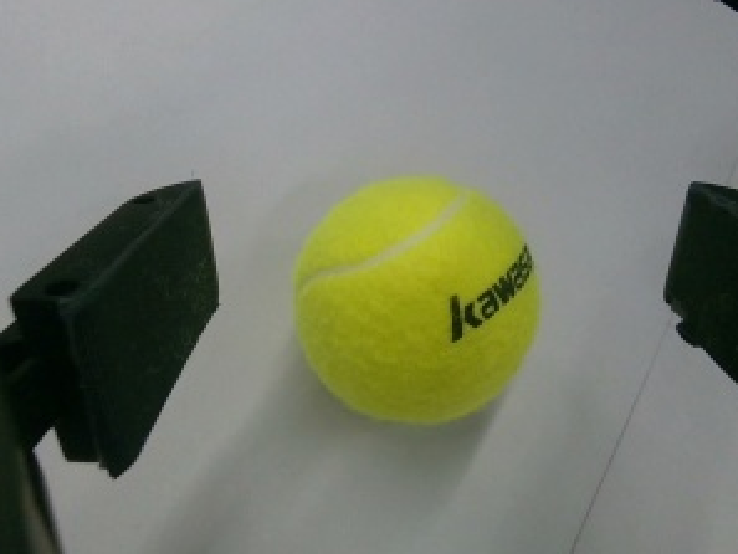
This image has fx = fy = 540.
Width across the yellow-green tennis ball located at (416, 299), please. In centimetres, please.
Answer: Approx. 6.1cm
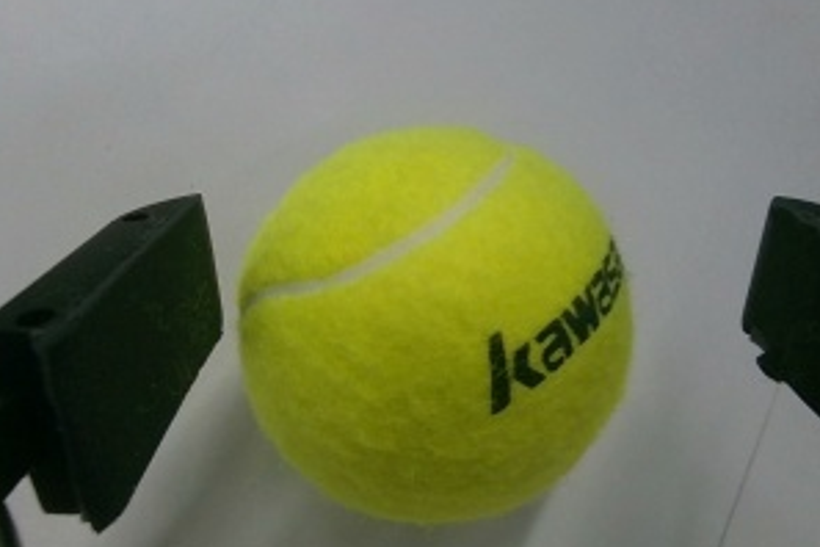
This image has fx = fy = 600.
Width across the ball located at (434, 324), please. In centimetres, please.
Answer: Approx. 5.7cm
